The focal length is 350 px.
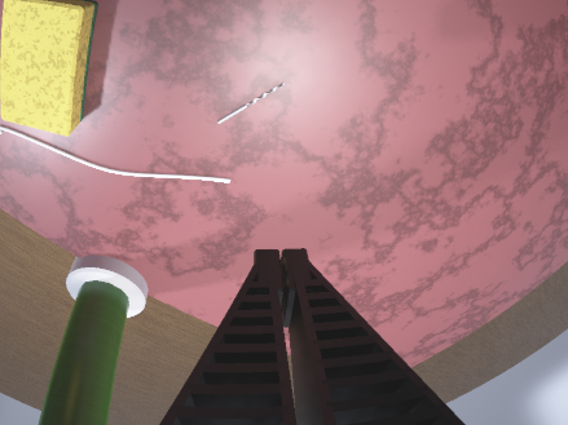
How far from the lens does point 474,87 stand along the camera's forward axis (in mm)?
247

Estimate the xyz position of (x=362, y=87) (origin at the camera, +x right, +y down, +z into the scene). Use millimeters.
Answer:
(59, -89, 239)

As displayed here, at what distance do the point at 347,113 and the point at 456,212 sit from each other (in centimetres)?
17.1

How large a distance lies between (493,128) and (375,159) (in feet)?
0.390

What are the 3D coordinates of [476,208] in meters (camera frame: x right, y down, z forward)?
(0.204, 0.001, 0.336)

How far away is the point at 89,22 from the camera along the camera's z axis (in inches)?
6.84

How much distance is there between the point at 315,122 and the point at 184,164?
0.346 ft

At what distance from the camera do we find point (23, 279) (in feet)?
4.787

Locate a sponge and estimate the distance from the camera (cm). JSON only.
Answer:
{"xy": [45, 60], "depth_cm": 16.9}

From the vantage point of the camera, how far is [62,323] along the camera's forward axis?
172.7 cm

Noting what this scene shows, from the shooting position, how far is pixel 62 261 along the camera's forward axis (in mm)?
1386

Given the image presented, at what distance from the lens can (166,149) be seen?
9.98 inches

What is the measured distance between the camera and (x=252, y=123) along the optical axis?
24.9 cm

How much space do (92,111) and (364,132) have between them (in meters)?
0.207

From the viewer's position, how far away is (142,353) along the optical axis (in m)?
1.961
